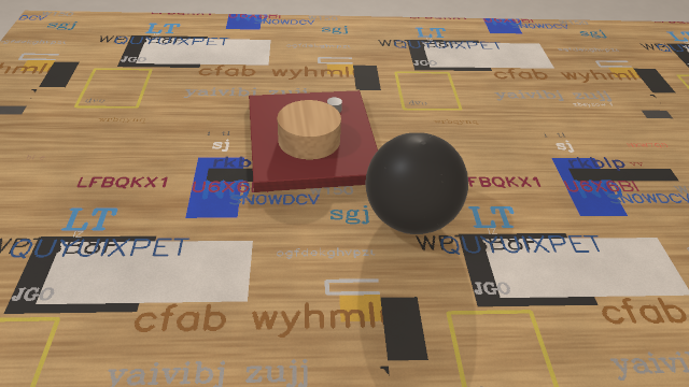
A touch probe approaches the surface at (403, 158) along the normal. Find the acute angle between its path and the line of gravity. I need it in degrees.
30°.
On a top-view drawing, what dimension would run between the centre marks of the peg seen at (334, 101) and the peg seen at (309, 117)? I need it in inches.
1.6 inches.
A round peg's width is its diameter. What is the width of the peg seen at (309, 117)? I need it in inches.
1.6 inches.
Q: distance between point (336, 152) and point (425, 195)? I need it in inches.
3.7 inches.
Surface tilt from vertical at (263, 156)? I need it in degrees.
90°.
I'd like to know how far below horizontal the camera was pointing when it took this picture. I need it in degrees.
42°.
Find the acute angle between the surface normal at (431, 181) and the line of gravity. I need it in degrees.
48°.
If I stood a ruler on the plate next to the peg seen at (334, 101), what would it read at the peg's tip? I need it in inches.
0.3 inches.
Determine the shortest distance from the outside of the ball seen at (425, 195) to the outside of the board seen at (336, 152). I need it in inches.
0.5 inches.
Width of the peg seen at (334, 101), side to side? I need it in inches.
0.4 inches.
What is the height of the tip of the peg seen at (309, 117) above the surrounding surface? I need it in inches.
0.7 inches.
